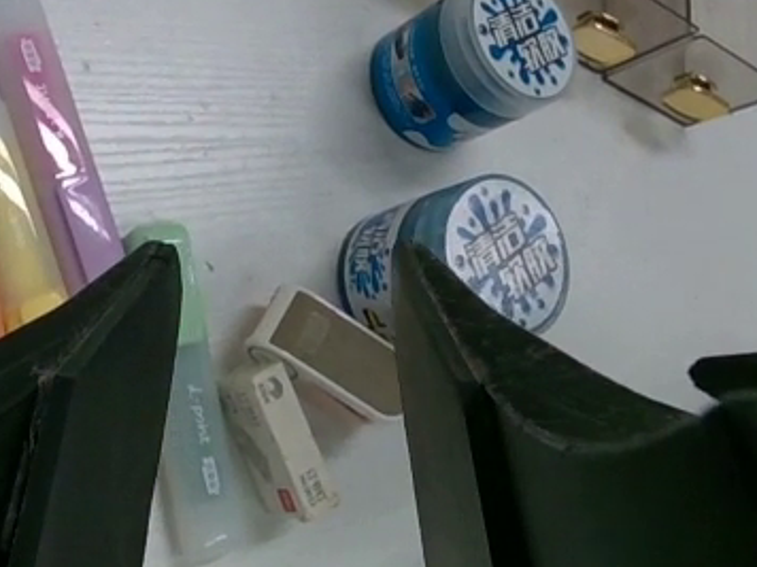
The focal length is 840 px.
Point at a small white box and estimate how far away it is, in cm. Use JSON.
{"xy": [264, 415], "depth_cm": 28.8}
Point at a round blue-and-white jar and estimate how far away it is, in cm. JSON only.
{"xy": [488, 54], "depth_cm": 33.6}
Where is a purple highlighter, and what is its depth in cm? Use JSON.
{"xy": [28, 79], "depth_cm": 29.1}
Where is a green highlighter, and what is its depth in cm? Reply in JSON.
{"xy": [205, 506], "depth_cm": 28.6}
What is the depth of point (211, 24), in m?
0.35
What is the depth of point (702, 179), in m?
0.52
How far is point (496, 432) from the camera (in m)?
0.07
